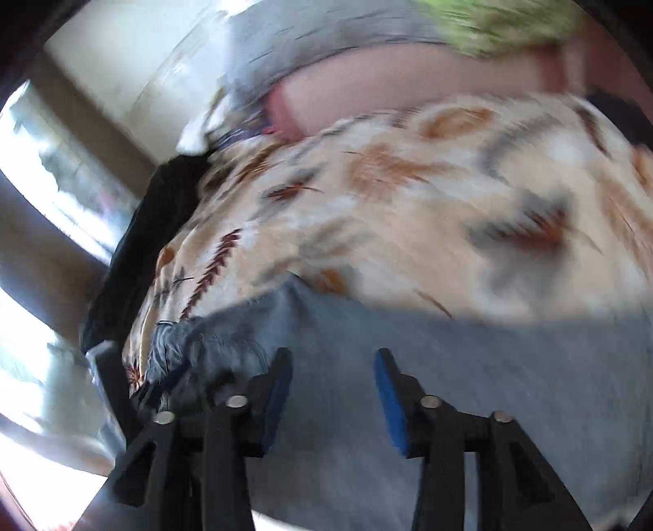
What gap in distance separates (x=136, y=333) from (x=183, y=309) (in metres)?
0.205

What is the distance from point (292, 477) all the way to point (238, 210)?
46.9 cm

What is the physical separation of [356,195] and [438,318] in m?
0.206

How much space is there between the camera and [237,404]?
0.075 meters

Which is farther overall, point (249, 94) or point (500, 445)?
point (249, 94)

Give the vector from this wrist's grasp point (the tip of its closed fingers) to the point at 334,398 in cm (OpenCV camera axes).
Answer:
(0.2, 4.6, 4.6)

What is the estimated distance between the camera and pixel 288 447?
168 millimetres

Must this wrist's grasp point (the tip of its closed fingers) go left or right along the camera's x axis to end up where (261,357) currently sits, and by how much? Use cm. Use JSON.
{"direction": "left", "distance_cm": 6.9}

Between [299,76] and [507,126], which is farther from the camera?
[299,76]

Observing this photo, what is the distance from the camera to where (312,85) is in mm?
459

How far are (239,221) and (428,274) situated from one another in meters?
0.361

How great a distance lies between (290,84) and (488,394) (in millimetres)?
709

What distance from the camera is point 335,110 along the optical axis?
0.495 meters

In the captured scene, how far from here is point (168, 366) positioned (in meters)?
0.279

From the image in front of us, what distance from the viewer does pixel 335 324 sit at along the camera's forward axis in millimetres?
213

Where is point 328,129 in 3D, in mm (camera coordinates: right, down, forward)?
(-5, -371, 505)

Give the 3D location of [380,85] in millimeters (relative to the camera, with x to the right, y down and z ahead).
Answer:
(112, -448, 415)

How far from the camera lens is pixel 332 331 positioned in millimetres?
210

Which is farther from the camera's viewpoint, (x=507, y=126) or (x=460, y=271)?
(x=507, y=126)

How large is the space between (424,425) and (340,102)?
630 mm

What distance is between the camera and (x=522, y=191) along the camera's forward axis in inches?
7.98

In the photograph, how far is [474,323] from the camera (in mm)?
174

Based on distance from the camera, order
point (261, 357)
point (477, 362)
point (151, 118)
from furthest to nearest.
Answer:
point (151, 118)
point (261, 357)
point (477, 362)

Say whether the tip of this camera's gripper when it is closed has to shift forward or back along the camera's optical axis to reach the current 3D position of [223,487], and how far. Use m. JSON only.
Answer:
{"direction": "back", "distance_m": 0.087}

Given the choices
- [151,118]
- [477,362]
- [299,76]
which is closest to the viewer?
[477,362]

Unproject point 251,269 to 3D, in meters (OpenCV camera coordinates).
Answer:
(-0.113, -0.025, 0.345)

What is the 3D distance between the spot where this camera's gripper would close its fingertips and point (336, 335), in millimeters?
77
